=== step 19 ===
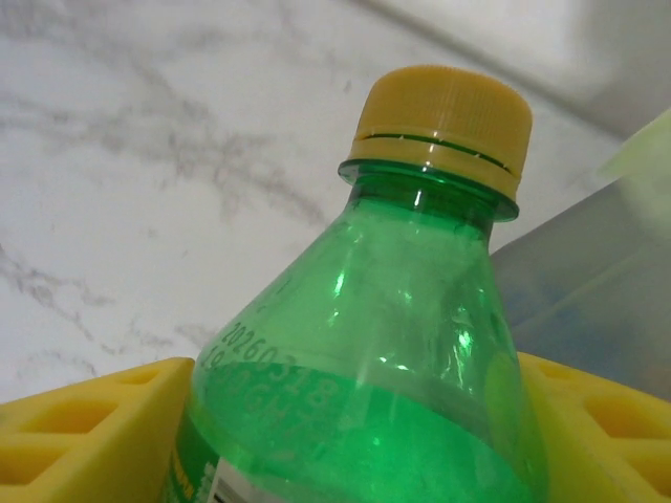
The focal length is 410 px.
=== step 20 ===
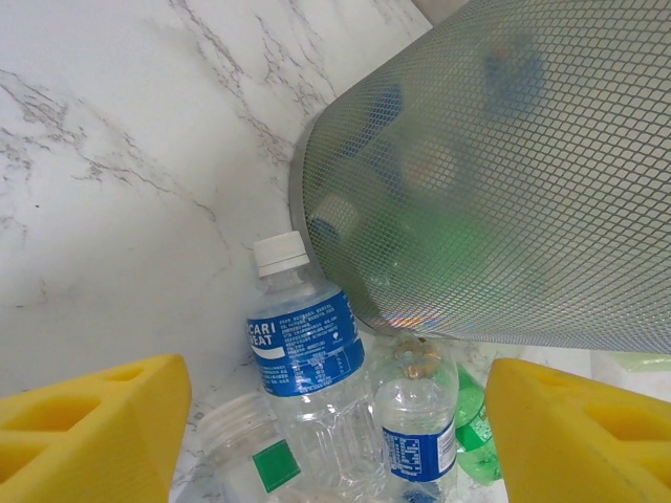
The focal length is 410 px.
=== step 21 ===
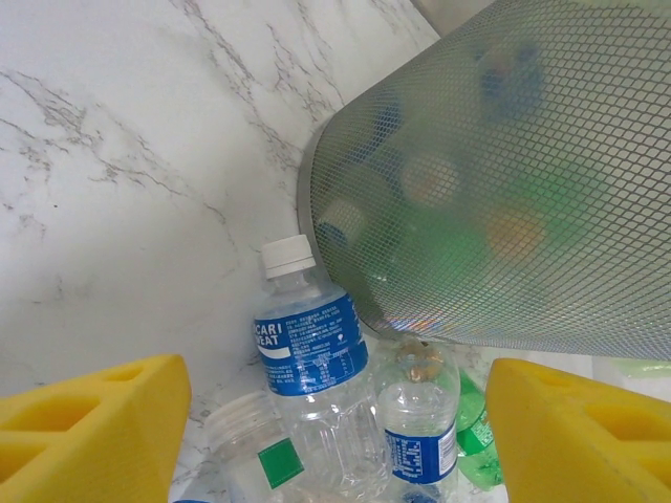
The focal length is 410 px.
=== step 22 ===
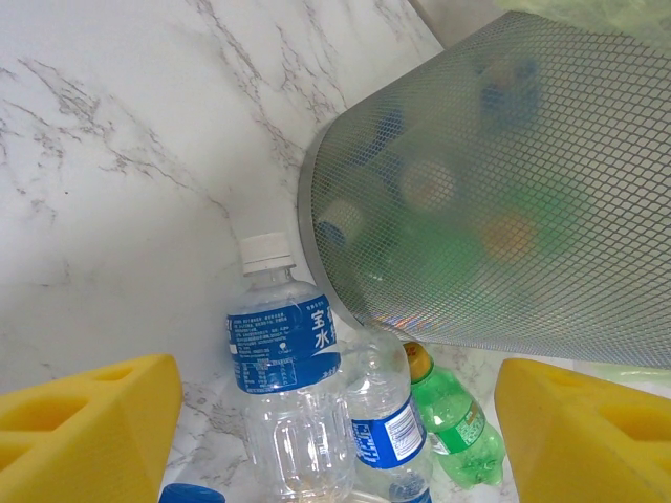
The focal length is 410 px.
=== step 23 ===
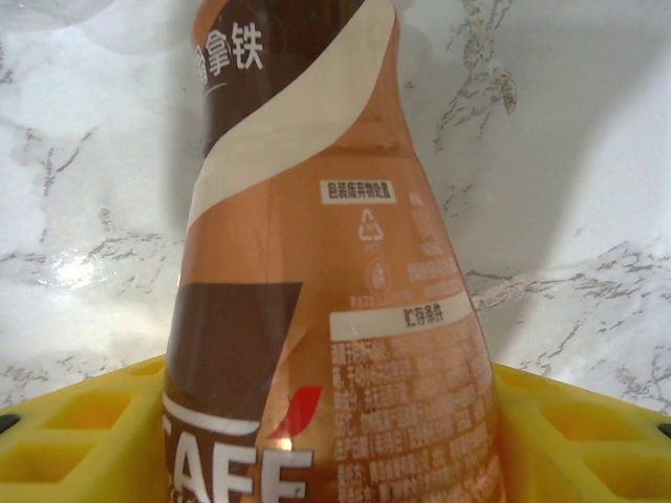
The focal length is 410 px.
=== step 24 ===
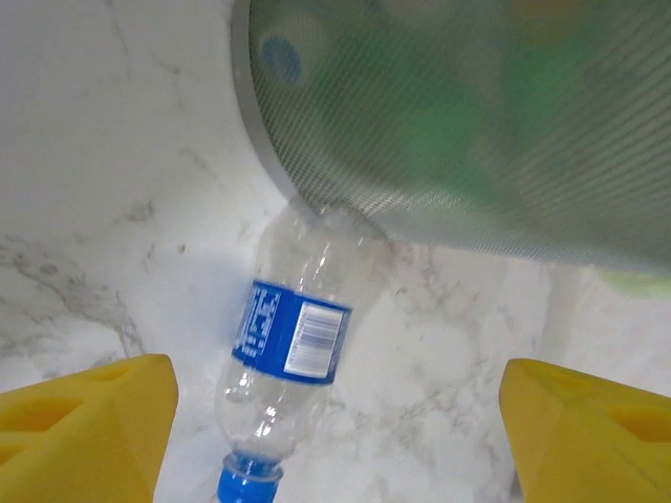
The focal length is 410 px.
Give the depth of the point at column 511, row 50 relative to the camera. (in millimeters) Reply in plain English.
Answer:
The depth at the point at column 511, row 50 is 120 mm.
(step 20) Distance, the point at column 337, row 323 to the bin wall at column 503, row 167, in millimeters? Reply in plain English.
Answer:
The point at column 337, row 323 and the bin wall at column 503, row 167 are 119 mm apart.
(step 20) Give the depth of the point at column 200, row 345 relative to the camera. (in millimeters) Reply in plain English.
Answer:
The distance from the camera to the point at column 200, row 345 is 241 mm.
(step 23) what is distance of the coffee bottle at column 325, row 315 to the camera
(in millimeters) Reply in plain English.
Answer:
The camera is separated from the coffee bottle at column 325, row 315 by 57 mm.
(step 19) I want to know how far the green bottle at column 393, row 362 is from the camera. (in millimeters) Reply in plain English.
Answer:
Along the camera's viewing axis, the green bottle at column 393, row 362 is 64 mm out.
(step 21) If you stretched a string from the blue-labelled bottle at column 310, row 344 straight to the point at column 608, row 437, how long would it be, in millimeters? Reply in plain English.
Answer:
Between the blue-labelled bottle at column 310, row 344 and the point at column 608, row 437, the distance is 178 mm.
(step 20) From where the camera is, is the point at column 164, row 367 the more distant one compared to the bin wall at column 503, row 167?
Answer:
nope
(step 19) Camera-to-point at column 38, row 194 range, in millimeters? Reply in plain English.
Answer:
The camera's distance to the point at column 38, row 194 comes out to 265 mm.
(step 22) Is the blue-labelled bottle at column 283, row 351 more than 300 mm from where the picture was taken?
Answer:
nope
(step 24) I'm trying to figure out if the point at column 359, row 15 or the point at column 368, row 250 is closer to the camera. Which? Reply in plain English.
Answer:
Between the point at column 359, row 15 and the point at column 368, row 250, the one more in the foreground is the point at column 359, row 15.
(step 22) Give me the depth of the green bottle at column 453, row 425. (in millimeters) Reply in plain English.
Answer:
The camera sees the green bottle at column 453, row 425 at a depth of 335 mm.
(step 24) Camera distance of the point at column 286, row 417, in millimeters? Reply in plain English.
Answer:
The estimated depth of the point at column 286, row 417 from the camera is 204 mm.
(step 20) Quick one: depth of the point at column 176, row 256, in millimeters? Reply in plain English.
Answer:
Looking through the camera, the point at column 176, row 256 is about 240 mm away.
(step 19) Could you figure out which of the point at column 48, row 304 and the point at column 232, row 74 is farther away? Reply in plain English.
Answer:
Comparing the point at column 232, row 74 and the point at column 48, row 304, the more distant object is the point at column 232, row 74.
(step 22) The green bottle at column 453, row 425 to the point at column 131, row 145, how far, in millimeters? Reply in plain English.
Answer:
Going straight from the green bottle at column 453, row 425 to the point at column 131, row 145 covers 313 mm.
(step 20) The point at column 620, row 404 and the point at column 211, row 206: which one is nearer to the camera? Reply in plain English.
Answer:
Of the point at column 620, row 404 and the point at column 211, row 206, the one in front from the camera's view is the point at column 620, row 404.
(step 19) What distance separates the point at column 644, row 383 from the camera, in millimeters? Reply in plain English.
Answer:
The depth at the point at column 644, row 383 is 141 mm.
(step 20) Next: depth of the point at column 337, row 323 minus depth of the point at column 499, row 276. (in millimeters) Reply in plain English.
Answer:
The front-to-back separation from the point at column 499, row 276 back to the point at column 337, row 323 is 33 mm.
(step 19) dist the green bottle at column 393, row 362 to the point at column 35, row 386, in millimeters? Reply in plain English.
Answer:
Measured in 3D, the distance from the green bottle at column 393, row 362 to the point at column 35, row 386 is 256 mm.
